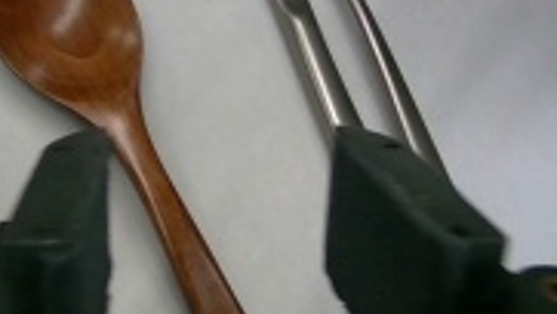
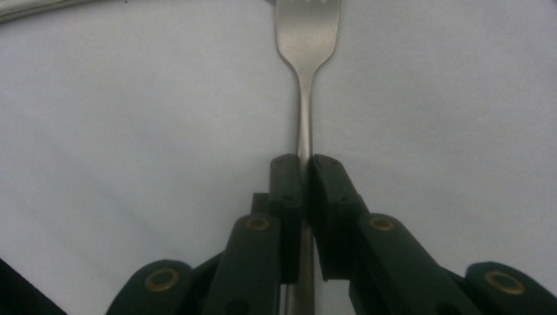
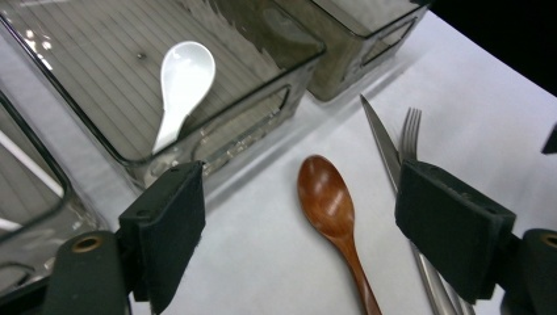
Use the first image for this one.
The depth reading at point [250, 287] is 17cm.
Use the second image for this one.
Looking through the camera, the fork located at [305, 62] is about 10cm away.
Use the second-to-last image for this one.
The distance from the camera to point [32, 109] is 11cm.
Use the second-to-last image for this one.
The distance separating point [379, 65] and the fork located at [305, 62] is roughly 3cm.
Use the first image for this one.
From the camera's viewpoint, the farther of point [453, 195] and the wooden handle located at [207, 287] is the wooden handle located at [207, 287].
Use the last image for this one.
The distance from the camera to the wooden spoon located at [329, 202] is 21cm.
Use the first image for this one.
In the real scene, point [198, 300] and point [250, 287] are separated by 2cm, point to point.
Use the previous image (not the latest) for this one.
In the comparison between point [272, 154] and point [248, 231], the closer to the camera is point [248, 231].
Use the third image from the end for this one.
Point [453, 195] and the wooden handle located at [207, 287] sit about 9cm from each other.
